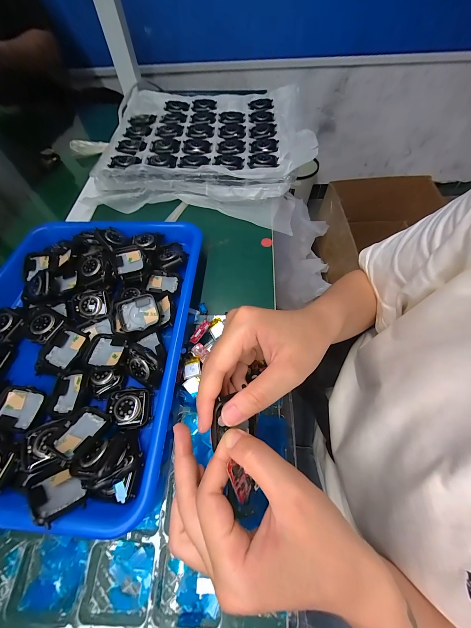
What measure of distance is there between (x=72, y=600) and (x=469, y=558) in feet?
0.903

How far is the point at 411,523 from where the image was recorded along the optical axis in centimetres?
18.6

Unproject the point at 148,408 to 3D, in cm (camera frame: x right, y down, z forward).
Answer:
(-8.3, 9.0, 23.3)

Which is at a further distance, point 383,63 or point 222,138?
point 383,63

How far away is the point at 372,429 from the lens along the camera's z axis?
0.798ft

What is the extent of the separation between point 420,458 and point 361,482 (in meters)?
0.087

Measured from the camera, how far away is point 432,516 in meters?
0.171

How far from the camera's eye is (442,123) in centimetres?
92.5

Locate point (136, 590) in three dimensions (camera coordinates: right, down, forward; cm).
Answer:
(-7.6, 21.2, 18.8)

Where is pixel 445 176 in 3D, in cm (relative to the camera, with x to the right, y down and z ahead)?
(95.5, -62.3, 111.9)

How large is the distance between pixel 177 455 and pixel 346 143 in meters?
1.242

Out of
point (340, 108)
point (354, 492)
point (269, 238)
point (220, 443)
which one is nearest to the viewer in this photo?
point (220, 443)

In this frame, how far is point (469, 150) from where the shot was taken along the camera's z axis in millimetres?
1012

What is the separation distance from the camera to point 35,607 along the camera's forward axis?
0.184 m

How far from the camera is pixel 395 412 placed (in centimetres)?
21.8

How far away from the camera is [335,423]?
0.312 m

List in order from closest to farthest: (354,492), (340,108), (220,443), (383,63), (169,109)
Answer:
(220,443) < (354,492) < (169,109) < (383,63) < (340,108)

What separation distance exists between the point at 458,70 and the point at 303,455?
3.918ft

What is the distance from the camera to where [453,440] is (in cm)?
17.2

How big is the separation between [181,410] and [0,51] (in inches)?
42.86

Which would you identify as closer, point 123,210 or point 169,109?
point 123,210

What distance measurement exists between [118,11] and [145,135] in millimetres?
278

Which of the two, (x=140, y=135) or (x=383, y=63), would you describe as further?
(x=383, y=63)
